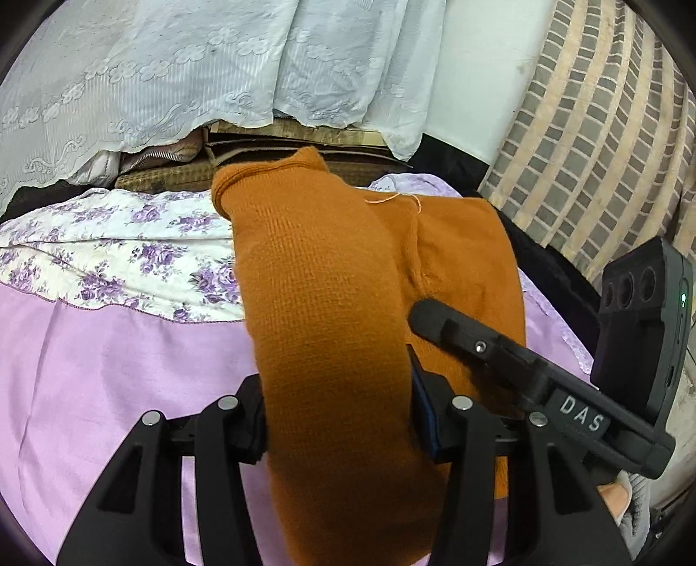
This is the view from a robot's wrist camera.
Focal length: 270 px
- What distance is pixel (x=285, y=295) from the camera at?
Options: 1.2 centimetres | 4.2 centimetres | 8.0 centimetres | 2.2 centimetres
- 8.0 centimetres
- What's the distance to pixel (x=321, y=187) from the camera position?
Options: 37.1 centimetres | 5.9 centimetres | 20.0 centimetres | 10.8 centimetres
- 10.8 centimetres
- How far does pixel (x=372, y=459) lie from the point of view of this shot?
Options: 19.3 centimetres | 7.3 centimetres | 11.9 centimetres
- 7.3 centimetres
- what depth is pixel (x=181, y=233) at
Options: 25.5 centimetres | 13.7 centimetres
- 25.5 centimetres
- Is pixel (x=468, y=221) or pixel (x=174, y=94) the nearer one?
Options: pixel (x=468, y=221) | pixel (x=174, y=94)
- pixel (x=468, y=221)
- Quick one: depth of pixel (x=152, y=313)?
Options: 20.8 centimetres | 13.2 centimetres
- 20.8 centimetres
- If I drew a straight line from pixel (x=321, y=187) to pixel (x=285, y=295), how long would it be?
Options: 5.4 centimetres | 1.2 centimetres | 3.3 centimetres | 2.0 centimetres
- 5.4 centimetres
